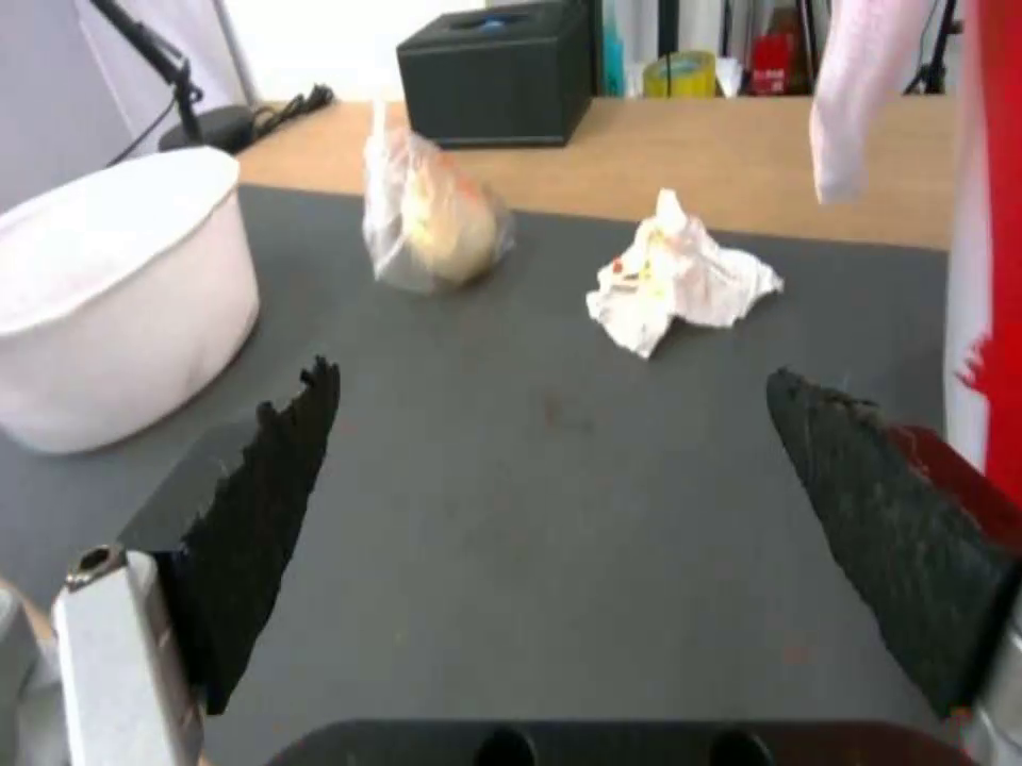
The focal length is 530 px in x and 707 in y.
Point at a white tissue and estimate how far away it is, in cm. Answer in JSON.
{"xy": [676, 272], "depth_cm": 34.4}
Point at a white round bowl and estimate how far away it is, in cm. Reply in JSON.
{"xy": [129, 294], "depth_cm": 31.6}
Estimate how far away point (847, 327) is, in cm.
32.3
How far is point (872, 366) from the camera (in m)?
0.299
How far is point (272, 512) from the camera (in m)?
0.092
